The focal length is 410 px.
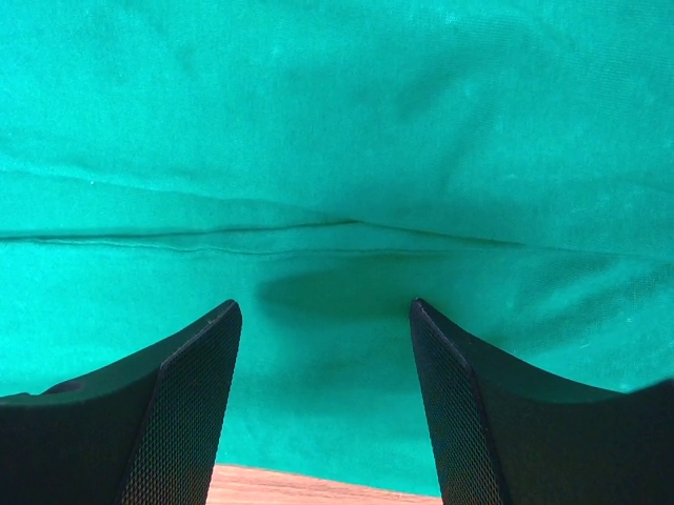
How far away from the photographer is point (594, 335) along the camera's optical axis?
13.9cm

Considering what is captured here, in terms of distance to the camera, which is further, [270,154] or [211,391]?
[270,154]

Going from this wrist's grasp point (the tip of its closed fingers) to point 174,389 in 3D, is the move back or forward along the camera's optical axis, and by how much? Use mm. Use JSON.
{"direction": "back", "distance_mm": 57}

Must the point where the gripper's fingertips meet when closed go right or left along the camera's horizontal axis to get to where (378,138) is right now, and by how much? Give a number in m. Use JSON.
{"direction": "right", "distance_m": 0.019}

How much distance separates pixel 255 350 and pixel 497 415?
0.402 feet

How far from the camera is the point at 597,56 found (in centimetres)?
11.4

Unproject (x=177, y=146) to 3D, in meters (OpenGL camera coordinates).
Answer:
(-0.060, 0.040, -0.151)

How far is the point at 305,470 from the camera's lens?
0.621 ft

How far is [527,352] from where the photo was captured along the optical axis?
147 mm

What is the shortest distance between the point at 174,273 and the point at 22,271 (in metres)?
0.080

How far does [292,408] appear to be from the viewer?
0.588 feet

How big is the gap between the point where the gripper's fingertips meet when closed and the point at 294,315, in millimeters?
19

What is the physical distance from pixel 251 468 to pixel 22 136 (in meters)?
0.177

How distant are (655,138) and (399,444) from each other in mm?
142

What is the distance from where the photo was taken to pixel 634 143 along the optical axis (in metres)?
0.119

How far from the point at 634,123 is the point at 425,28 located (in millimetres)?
66

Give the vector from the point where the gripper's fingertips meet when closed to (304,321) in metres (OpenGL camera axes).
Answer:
(-0.008, -0.007, -0.014)

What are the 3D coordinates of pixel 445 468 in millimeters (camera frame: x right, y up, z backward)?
(27, -54, -104)

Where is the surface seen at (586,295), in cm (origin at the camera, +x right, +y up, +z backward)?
(8.1, -1.3, -13.6)

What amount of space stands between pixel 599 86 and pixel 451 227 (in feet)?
0.190

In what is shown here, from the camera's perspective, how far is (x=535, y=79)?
119 millimetres

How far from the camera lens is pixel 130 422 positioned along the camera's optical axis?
7.3 cm

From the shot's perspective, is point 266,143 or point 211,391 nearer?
point 211,391

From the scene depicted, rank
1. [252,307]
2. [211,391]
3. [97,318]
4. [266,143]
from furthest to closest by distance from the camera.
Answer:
1. [97,318]
2. [252,307]
3. [266,143]
4. [211,391]

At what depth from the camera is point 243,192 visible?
15.1cm

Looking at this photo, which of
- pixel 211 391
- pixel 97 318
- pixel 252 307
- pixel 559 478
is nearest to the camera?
pixel 559 478
